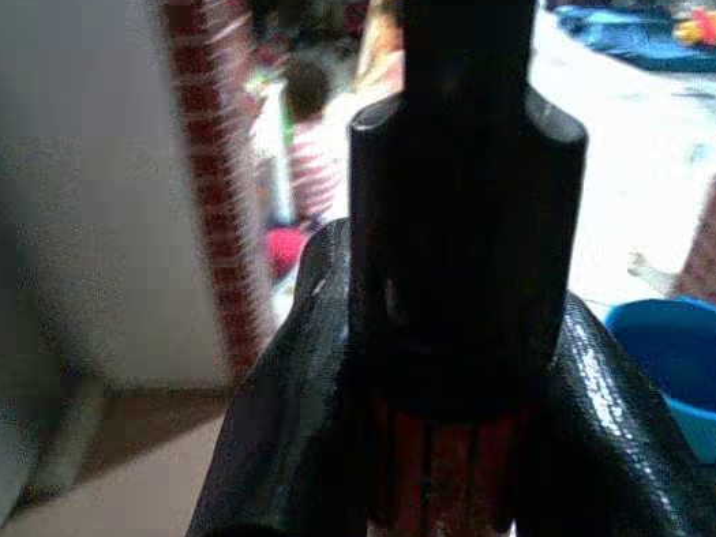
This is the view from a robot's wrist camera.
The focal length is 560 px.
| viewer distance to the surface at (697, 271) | 1033 millimetres |
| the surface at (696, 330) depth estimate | 895 millimetres |
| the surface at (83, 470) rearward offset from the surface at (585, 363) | 894 millimetres |
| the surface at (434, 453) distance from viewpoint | 64 millimetres |
